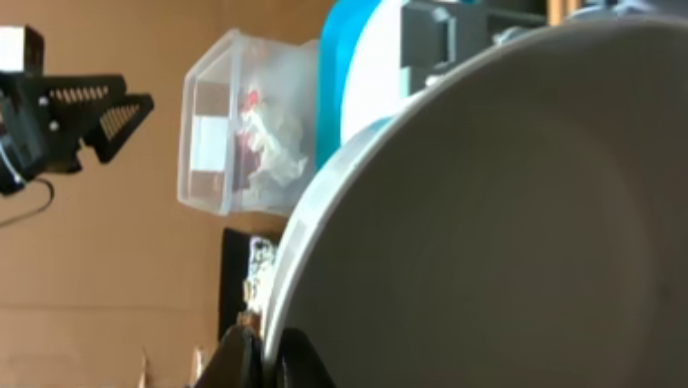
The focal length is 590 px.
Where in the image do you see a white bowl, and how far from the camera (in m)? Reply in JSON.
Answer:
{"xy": [560, 236], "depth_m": 0.142}

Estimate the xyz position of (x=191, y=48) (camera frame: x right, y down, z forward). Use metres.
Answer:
(-0.294, -0.280, 1.084)

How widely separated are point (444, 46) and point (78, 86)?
0.320 metres

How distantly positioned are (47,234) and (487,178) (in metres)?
1.065

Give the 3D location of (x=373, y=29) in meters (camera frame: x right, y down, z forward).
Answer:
(0.023, -0.131, 0.468)

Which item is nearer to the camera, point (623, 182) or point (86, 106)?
point (623, 182)

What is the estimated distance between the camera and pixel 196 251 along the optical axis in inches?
44.86

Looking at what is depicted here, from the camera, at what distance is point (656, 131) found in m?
0.130

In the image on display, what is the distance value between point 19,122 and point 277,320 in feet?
1.393

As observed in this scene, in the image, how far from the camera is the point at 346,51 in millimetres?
561

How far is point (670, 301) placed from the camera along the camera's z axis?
15.1cm

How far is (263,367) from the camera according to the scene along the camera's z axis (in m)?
0.084

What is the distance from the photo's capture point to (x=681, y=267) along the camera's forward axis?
14.7 cm

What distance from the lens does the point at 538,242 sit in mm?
142

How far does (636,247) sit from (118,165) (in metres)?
1.040

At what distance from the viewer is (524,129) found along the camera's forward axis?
0.129 m

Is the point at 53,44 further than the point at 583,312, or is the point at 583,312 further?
the point at 53,44

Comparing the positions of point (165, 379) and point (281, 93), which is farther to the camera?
point (165, 379)
